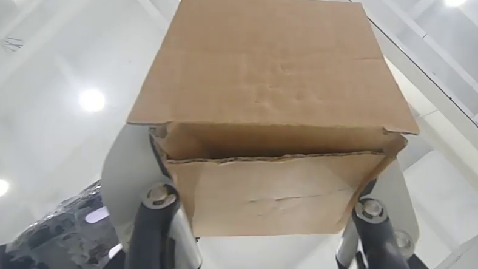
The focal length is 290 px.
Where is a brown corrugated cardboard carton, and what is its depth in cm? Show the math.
Location: (275, 107)
Edges: (130, 113), (414, 121)
Apparent size = √((414 - 130)² + (121 - 113)²) = 284 px
True size ≈ 8.3 cm
Depth = focal length × true size / apparent size = 290 × 8.3 / 284 = 8.5 cm
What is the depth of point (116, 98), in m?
3.636
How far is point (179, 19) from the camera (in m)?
0.115
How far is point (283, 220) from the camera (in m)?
0.127
